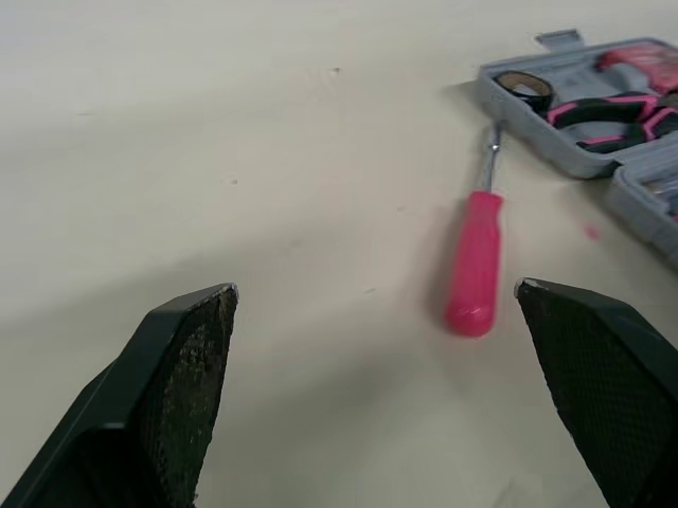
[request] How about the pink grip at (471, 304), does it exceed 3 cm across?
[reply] no
